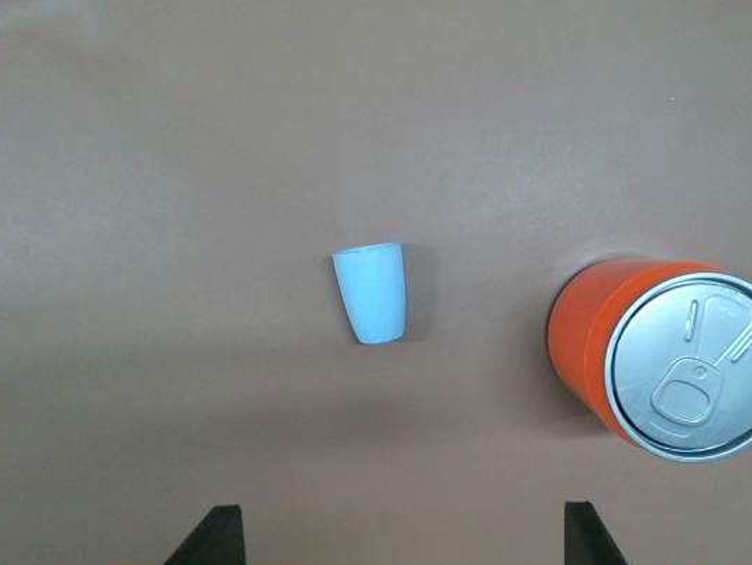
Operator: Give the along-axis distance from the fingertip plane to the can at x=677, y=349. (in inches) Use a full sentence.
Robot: The gripper's remaining advance to be level with the can at x=677, y=349 is 11.8 inches.
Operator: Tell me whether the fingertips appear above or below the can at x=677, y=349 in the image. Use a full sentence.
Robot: In the image, the fingertips are below the can at x=677, y=349.
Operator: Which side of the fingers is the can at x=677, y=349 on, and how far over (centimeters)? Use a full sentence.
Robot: The lateral shift required before the jaws line up with the can at x=677, y=349 is 21.5 centimeters to the right.
